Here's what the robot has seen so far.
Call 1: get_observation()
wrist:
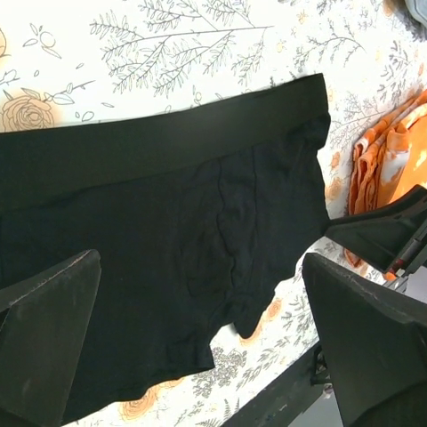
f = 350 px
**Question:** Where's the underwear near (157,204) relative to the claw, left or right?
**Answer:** left

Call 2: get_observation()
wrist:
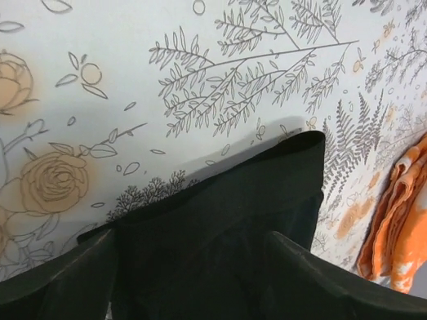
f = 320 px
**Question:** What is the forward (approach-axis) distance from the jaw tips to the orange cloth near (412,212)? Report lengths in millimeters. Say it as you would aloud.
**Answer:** one hundred fifty-six millimetres

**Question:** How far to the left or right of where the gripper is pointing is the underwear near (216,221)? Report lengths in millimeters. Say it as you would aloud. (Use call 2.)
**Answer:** fourteen millimetres to the right

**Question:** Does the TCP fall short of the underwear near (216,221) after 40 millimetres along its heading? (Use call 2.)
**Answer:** no

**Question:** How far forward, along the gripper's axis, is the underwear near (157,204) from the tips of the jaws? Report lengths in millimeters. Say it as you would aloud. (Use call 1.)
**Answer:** eighty-three millimetres

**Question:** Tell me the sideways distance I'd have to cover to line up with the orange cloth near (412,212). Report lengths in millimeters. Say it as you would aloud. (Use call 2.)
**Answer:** two hundred sixty-nine millimetres to the right

